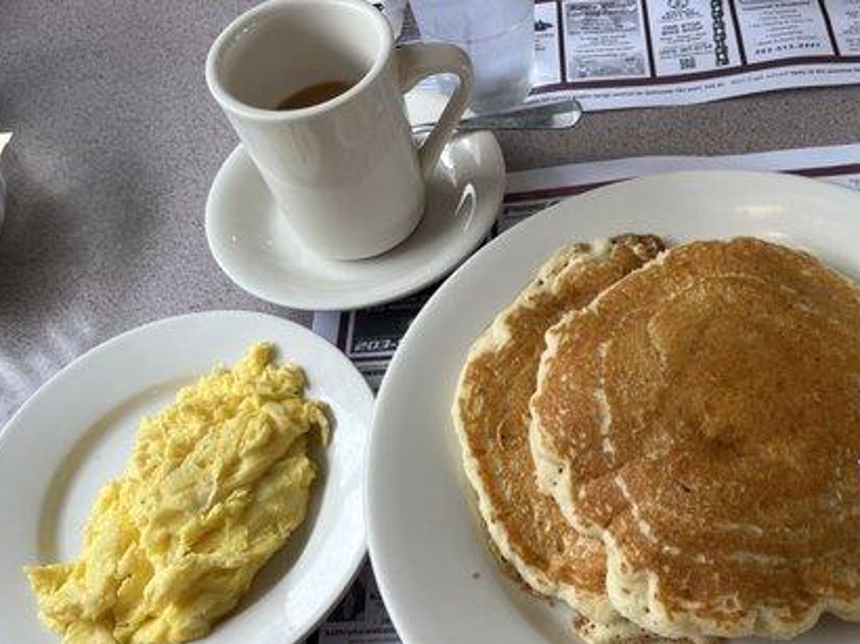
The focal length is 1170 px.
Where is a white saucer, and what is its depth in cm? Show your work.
Location: (374, 277)
Edge pixels: (215, 259), (502, 196)
Size in pixels = √((502 − 215)² + (259 − 196)²) = 294 px
Actual size ≈ 14.5 cm
Depth = focal length × actual size / size in pixels = 1170 × 14.5 / 294 = 57.7 cm
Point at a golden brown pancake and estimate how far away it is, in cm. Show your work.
Location: (733, 437)
Edge pixels: (691, 244), (779, 634)
Size in pixels = √((779 − 691)² + (634 − 244)²) = 400 px
Actual size ≈ 14.9 cm
Depth = focal length × actual size / size in pixels = 1170 × 14.9 / 400 = 43.6 cm
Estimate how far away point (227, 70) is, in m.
0.517
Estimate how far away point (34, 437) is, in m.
0.523
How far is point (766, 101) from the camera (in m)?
0.630
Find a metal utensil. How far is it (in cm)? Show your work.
Location: (519, 118)
Edge pixels: (412, 129), (582, 112)
Size in pixels = √((582 − 412)² + (129 − 112)²) = 171 px
Actual size ≈ 9.2 cm
Depth = focal length × actual size / size in pixels = 1170 × 9.2 / 171 = 62.9 cm
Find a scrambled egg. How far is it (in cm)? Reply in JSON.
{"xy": [187, 517], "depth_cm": 48.4}
